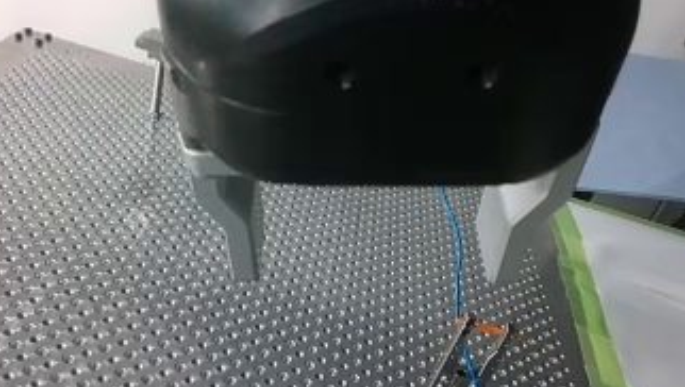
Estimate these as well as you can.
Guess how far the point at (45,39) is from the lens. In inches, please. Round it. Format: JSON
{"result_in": 38}
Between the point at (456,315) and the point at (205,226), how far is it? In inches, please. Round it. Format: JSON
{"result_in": 11}
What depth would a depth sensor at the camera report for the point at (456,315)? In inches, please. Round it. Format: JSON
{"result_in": 26}
